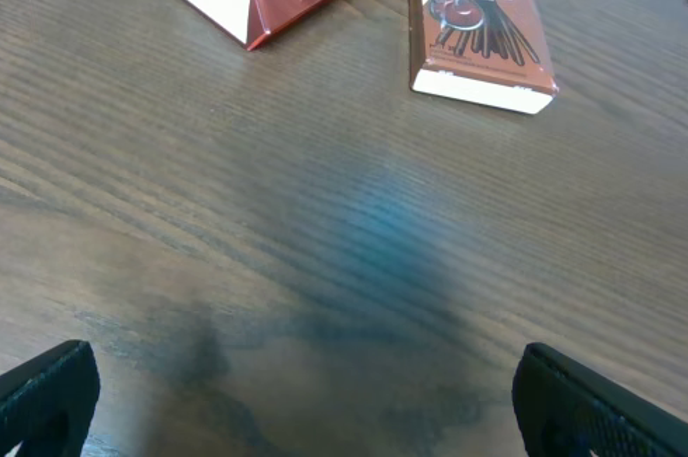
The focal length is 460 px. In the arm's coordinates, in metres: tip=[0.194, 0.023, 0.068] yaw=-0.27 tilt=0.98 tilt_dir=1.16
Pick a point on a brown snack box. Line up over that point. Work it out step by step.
Brown snack box: at (482, 63)
Going straight down, the gripper lands at: (253, 405)
Gap right in the picture ≈ 0.107 m
Gap up in the picture ≈ 0.164 m
Picture right, in the arm's axes = (cos(yaw), sin(yaw)) = (cos(-0.27), sin(-0.27)) = (0.964, -0.267)
Picture up, in the arm's axes = (-sin(yaw), cos(yaw)) = (0.267, 0.964)
Move = gap right * picture right + gap up * picture up = 0.107 * (0.964, -0.267) + 0.164 * (0.267, 0.964) = (0.147, 0.130) m
Goal = tip + move = (0.194, 0.023) + (0.147, 0.130) = (0.341, 0.153) m
Distance to move = sqrt(0.147^2 + 0.130^2) = 0.196 m
Lined up before the move (within 0.02 m)? 0.196 >= 0.02, so no
